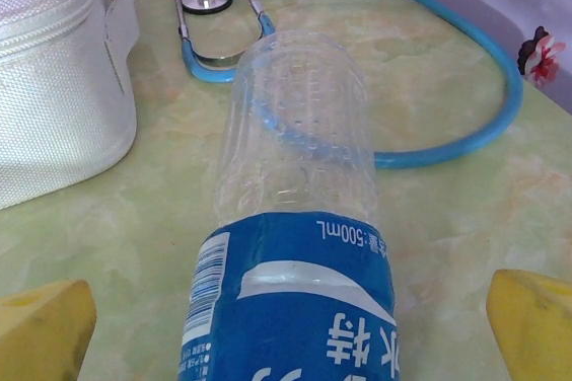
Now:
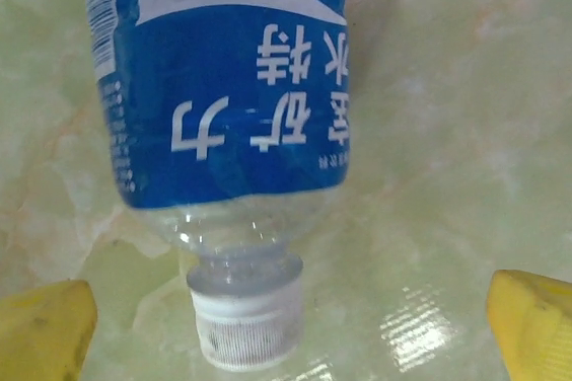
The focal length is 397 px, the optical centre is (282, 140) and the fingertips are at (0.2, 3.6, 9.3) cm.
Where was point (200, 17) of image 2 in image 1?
[287, 299]
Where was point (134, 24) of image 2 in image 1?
[235, 298]
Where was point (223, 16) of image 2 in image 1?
[305, 301]
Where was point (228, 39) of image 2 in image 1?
[307, 319]
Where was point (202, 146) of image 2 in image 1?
out of view
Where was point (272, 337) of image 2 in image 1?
out of view
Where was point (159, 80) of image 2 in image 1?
[246, 346]
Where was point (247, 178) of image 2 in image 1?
out of view
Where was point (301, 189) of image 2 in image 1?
out of view
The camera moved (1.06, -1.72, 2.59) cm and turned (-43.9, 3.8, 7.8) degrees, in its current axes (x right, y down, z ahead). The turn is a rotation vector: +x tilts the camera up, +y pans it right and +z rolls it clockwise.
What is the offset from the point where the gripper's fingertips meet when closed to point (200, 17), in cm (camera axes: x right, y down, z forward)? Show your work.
In image 1: (287, 299)
Lens distortion: small
With the camera's turn undone = (287, 299) rotated by (43.9, -3.8, -7.8) degrees = (259, -20)
Parallax in x = 259 - 200 = 59 px
Pixels from centre = 259 - 282 = -23 px
Depth = (focal length * move right - pixels from centre * move ahead) / parallax = (397 * 1.06 - (-23) * 2.59) / 59 = (420.82 - (-59.57)) / 59 = 480.39 / 59 = 8.1 cm
Right of the camera = (x - centre x) * depth / focal length = (200 - 282) * 8.1 / 397 = -1.7 cm
Down from the camera = (y - centre y) * depth / focal length = (17 - 140) * 8.1 / 397 = -2.5 cm
Offset = (right, down, depth) - fingertips = (-1.7, -2.5, 8.1) - (0.2, 3.6, 9.3) = (-1.9, -6.1, -1.2) cm
Between the fingers? no
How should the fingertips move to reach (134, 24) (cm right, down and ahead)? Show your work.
In image 1: (235, 298)
Lens distortion: small
With the camera's turn undone = (235, 298) rotated by (43.9, -3.8, -7.8) degrees = (207, -14)
Parallax in x = 207 - 134 = 73 px
Pixels from centre = 207 - 282 = -75 px
Depth = (focal length * move right - pixels from centre * move ahead) / parallax = (397 * 1.06 - (-75) * 2.59) / 73 = (420.82 - (-194.25)) / 73 = 615.07 / 73 = 8.4 cm
Right of the camera = (x - centre x) * depth / focal length = (134 - 282) * 8.4 / 397 = -3.1 cm
Down from the camera = (y - centre y) * depth / focal length = (24 - 140) * 8.4 / 397 = -2.5 cm
Offset = (right, down, depth) - fingertips = (-3.1, -2.5, 8.4) - (0.2, 3.6, 9.3) = (-3.3, -6.1, -0.9) cm
Between the fingers? no
